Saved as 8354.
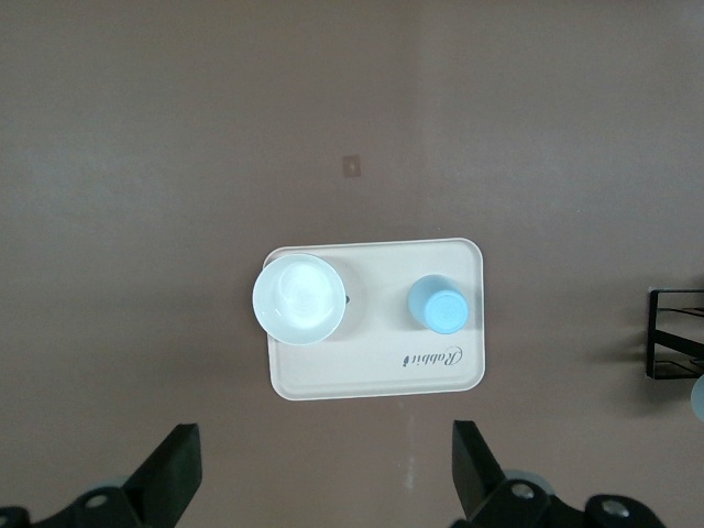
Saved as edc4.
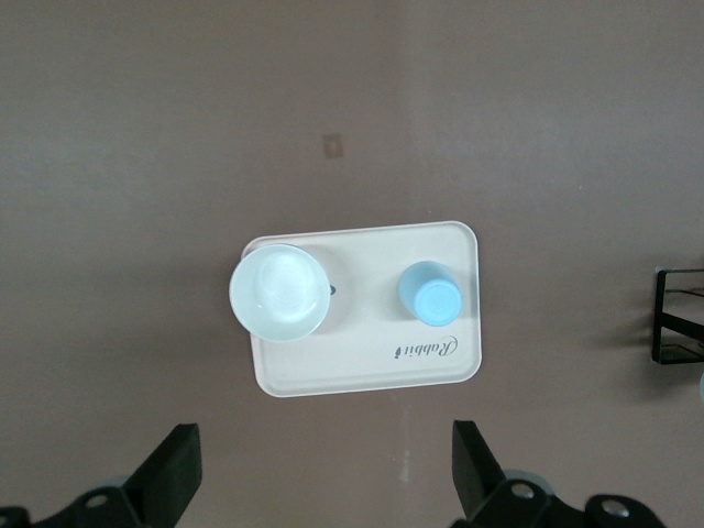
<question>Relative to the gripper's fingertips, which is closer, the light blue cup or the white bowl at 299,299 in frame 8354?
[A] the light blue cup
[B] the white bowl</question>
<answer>A</answer>
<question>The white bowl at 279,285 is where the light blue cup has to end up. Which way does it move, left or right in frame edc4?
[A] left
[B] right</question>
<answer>A</answer>
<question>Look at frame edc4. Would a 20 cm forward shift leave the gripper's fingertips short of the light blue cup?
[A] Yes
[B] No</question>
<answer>A</answer>
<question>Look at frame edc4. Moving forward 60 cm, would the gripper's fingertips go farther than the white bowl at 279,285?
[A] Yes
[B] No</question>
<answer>A</answer>
